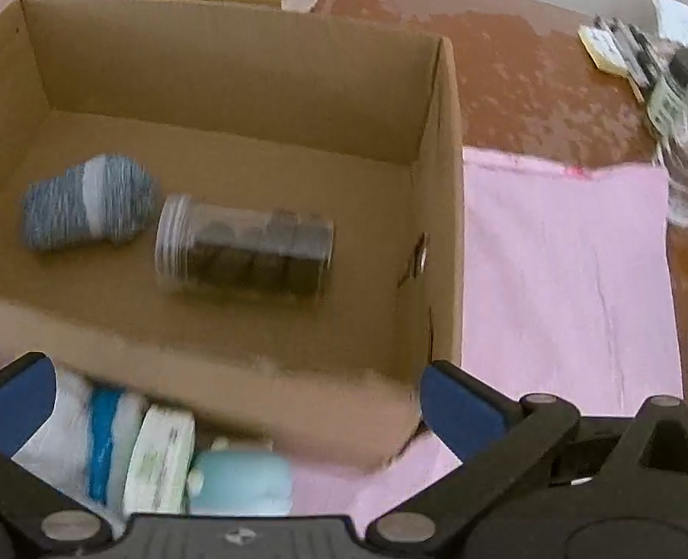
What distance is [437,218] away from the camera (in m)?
0.259

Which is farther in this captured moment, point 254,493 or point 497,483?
point 254,493

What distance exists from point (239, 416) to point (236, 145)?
0.723 ft

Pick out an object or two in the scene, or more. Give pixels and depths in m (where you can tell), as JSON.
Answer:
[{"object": "pale green pack", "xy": [161, 459], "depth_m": 0.197}, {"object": "open cardboard box", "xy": [443, 196]}, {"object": "clear jar", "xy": [244, 250]}, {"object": "rolled blue-grey knitted sock", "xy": [88, 204], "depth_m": 0.290}]

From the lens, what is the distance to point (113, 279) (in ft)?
1.006

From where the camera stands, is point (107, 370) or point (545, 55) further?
point (545, 55)

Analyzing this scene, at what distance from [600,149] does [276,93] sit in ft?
0.894

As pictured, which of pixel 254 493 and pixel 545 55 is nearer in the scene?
pixel 254 493

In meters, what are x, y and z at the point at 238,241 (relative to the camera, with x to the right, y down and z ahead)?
(-0.052, -0.019, 0.280)

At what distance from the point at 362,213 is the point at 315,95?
8.0 cm

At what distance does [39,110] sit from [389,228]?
0.267m

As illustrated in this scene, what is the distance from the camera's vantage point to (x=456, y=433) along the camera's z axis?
118mm

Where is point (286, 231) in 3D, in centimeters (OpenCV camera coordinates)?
(-2.9, -2.5, 28.7)

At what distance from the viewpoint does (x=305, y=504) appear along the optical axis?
254 millimetres

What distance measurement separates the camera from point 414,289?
28.4cm

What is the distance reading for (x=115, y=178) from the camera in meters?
0.296

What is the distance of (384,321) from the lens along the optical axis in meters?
0.317

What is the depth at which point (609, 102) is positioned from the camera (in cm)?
47.5
